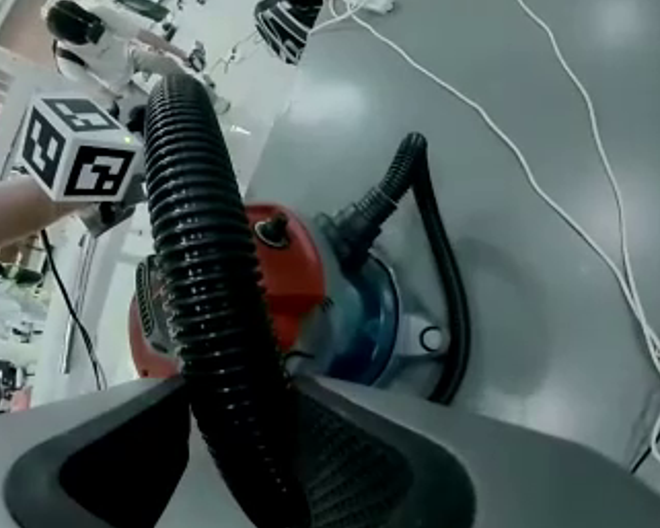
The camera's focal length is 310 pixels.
Roughly how far is point (432, 311) from point (77, 348) in the actual scene (centimetres)? Answer in JSON.
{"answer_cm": 93.9}

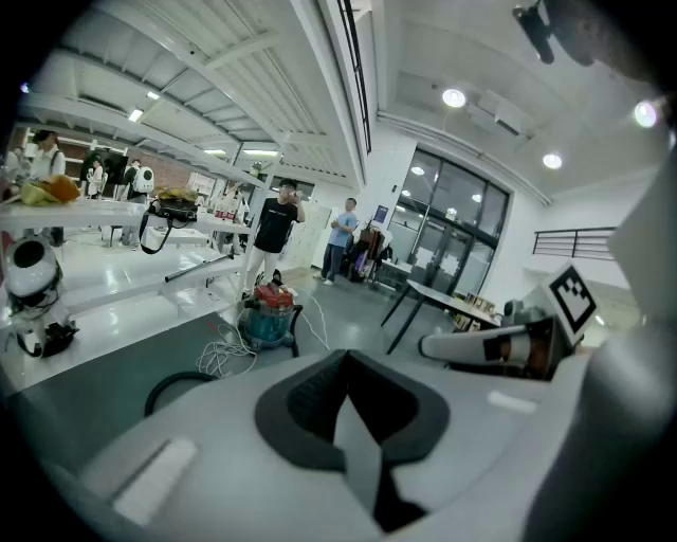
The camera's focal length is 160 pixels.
Roughly how far is point (403, 179) from point (463, 144) in the actual scene (centimetres)? Answer in JSON.
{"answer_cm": 200.5}

